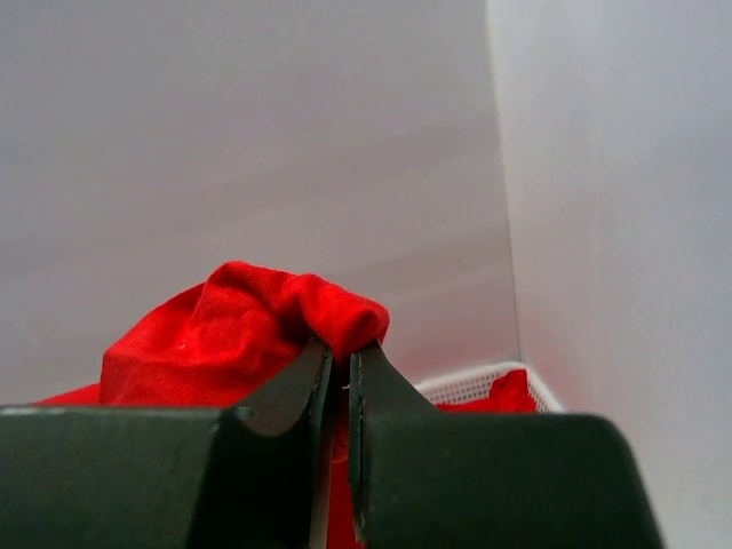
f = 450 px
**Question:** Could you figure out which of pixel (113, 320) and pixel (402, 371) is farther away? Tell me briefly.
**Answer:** Probably pixel (402, 371).

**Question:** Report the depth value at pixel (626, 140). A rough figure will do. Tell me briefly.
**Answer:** 414mm.

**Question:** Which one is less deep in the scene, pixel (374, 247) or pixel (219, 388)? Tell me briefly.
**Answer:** pixel (219, 388)

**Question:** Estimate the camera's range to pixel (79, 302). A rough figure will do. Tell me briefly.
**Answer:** Estimated at 717mm.

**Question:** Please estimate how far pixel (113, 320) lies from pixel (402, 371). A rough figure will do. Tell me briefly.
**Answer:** The distance is about 512mm.

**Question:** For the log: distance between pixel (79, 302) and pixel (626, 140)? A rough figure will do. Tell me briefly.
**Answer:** 786mm

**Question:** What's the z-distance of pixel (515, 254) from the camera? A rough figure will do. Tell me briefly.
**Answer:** Roughly 766mm.

